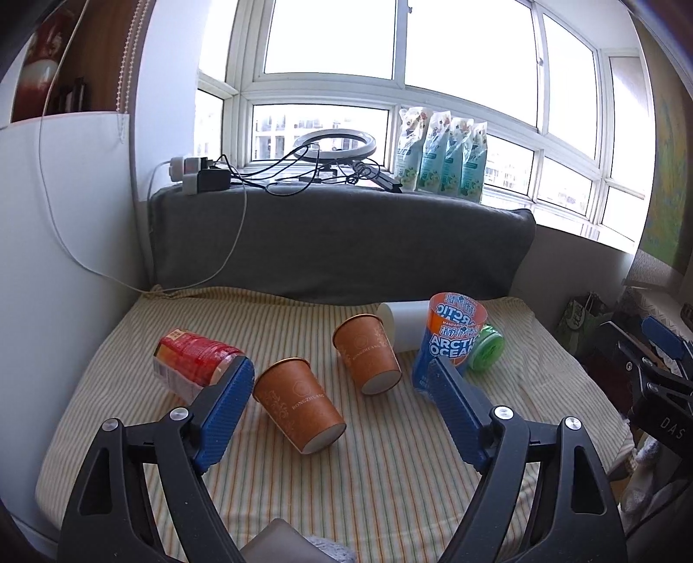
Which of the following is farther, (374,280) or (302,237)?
(374,280)

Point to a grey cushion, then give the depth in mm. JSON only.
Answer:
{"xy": [338, 242], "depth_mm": 482}

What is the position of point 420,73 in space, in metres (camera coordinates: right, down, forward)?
(0.379, -1.029, 0.935)

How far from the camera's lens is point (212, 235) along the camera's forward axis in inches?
17.87

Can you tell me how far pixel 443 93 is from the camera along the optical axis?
977mm

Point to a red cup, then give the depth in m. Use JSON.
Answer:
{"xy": [195, 361], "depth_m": 0.231}

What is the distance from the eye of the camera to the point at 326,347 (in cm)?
38.5

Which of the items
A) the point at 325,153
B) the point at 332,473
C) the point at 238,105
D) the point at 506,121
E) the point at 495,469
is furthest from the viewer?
the point at 506,121

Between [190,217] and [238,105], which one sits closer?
[190,217]

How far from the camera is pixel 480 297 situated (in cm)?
57.1

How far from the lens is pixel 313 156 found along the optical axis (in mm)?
651

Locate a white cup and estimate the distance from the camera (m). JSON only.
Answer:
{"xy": [405, 322], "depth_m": 0.345}

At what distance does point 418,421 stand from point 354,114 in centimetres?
124.2

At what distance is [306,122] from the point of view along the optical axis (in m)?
1.07

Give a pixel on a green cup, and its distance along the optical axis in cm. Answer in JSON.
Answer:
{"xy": [487, 348], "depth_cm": 32.3}

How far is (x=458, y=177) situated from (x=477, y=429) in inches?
27.55

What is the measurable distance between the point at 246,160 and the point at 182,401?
1.12 meters

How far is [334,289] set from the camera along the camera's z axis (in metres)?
0.52

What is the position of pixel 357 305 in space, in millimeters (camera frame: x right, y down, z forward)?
(33, 35, 534)

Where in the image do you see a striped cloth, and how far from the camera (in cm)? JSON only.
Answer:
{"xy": [390, 477], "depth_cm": 21.1}

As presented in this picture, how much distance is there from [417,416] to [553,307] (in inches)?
25.67

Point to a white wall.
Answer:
(65, 260)

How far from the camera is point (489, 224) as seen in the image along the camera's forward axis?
0.49 metres
